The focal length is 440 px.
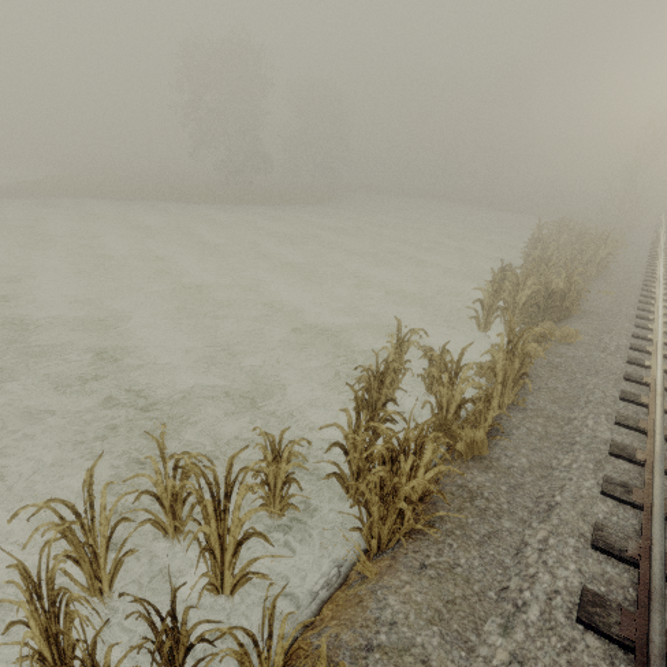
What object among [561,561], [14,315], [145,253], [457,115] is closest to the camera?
[561,561]

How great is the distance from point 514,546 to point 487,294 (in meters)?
8.49

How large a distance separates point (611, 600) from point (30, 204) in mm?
33023

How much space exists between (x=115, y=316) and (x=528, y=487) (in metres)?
10.4

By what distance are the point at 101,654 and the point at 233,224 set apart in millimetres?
25486

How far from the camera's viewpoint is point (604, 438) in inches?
247

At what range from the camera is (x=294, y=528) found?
527 cm

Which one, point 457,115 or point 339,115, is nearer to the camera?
point 339,115

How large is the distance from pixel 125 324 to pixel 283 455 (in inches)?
310

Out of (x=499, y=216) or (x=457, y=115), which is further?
(x=457, y=115)

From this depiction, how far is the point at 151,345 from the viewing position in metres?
9.92

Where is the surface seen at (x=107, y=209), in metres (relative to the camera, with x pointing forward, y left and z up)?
(27.72, 14.39, 7.73)

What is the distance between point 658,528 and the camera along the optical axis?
14.2 feet

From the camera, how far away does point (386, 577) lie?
3.94m

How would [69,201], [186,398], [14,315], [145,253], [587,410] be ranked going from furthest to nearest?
[69,201], [145,253], [14,315], [186,398], [587,410]

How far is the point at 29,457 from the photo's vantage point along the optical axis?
5913 mm

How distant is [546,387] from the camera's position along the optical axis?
8036mm

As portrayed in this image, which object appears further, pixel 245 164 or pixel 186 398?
pixel 245 164

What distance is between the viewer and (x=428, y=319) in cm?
1359
